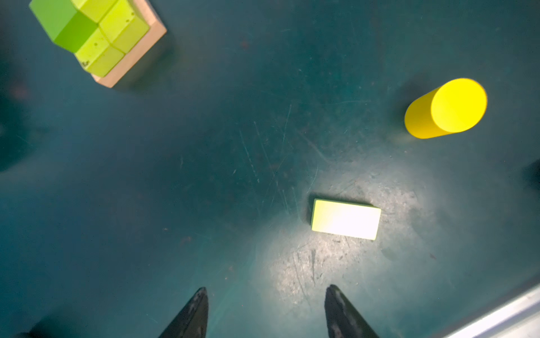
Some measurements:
In a frame centered on the yellow cylinder at (449, 110) with image x pointing right, is the x coordinate of the lime bar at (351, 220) negative or positive?
A. positive B. negative
B.
If the yellow cylinder at (449, 110) and the lime bar got mixed up and traded places, where would the lime bar sit relative to the yellow cylinder at (449, 110) afterward, right or left?
A. right B. left
A.
